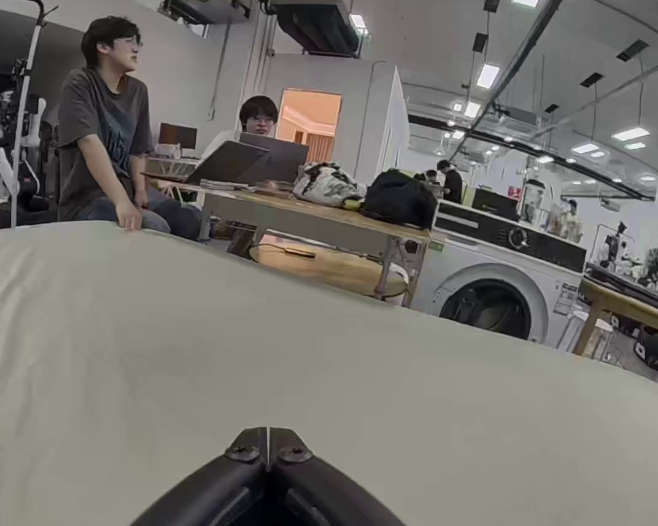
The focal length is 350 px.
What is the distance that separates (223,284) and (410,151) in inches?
313.19

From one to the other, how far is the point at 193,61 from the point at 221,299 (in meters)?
5.931

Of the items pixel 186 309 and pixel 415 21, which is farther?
pixel 415 21

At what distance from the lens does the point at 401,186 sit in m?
1.093

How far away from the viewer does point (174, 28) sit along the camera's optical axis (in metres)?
4.425

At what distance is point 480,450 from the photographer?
1.189 ft

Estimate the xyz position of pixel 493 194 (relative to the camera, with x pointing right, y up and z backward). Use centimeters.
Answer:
(348.6, 143.4, -682.4)

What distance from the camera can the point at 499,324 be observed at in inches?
45.46

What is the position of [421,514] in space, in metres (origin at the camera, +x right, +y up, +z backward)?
(0.093, -0.220, -0.254)

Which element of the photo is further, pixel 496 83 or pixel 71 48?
pixel 496 83

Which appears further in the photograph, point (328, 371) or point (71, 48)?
point (71, 48)

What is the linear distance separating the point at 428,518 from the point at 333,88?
20.884 ft

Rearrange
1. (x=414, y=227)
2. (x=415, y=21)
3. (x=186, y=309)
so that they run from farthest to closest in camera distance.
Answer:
(x=415, y=21) > (x=414, y=227) > (x=186, y=309)

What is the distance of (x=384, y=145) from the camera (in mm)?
6072

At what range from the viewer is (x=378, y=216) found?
1.103 m

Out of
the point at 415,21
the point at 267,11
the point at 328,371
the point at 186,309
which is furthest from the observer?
the point at 415,21

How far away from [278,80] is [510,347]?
248.12 inches

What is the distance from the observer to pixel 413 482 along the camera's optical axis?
29.4 cm

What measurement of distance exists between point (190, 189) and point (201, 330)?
0.709m

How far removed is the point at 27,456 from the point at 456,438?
0.451m

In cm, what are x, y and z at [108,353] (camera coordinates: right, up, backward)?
(-26.4, -11.0, -35.4)

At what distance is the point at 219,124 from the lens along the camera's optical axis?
5534 mm

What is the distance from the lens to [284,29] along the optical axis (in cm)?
464.1
